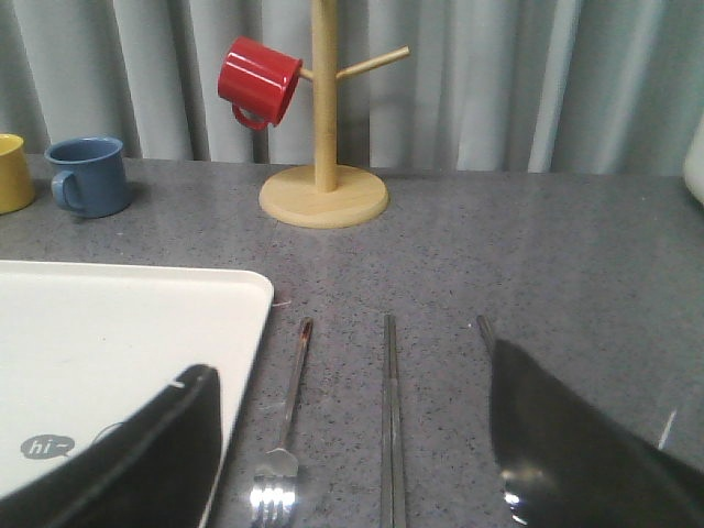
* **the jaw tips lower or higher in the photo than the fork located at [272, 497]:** higher
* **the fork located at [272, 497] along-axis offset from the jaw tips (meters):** 0.139
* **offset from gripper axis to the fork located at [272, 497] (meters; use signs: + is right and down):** [-0.047, 0.165]
